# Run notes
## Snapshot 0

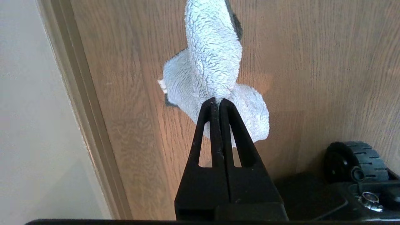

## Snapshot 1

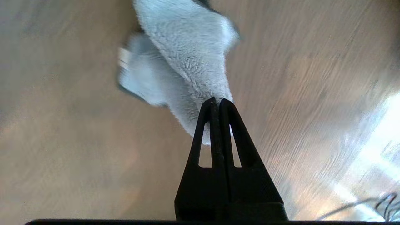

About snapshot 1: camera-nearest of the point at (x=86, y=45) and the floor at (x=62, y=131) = The point at (x=86, y=45).
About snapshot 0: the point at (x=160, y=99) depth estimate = 47.9 cm.
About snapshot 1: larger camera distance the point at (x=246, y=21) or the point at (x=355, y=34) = The point at (x=355, y=34).
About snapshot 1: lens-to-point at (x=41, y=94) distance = 20.2 cm.
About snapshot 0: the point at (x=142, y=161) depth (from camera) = 55.3 cm.
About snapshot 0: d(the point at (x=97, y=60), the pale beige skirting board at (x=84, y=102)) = 9.5 cm.
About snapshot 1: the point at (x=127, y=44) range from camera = 20.8 cm.
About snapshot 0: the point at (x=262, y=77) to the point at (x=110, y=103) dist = 35.4 cm.
